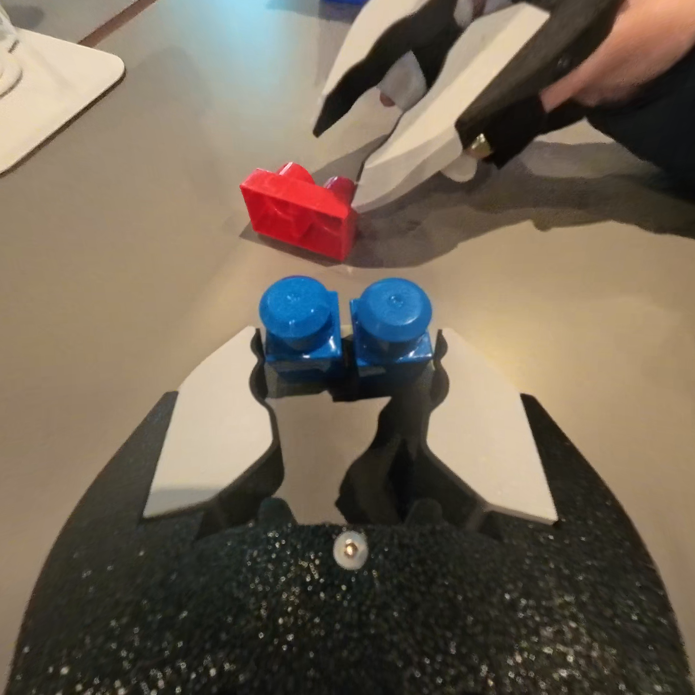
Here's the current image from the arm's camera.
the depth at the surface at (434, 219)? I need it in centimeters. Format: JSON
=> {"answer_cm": 19.0}
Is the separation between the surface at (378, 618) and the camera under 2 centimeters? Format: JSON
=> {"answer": false}
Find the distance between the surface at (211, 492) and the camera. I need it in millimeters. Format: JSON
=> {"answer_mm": 62}
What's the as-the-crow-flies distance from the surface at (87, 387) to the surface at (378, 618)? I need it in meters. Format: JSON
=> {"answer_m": 0.184}
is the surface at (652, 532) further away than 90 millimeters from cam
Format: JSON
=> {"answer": true}
